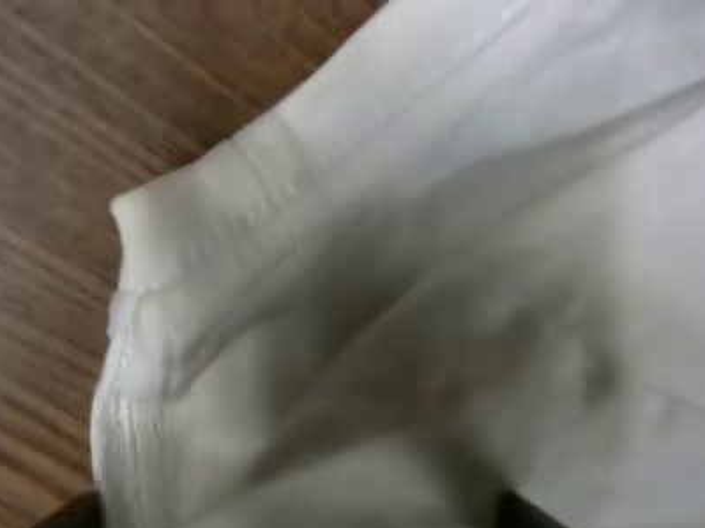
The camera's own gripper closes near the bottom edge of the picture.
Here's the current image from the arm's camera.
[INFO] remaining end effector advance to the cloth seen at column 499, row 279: 0.017m
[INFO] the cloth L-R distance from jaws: Right: 0.033m
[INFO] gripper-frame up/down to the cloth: Up: 0.036m
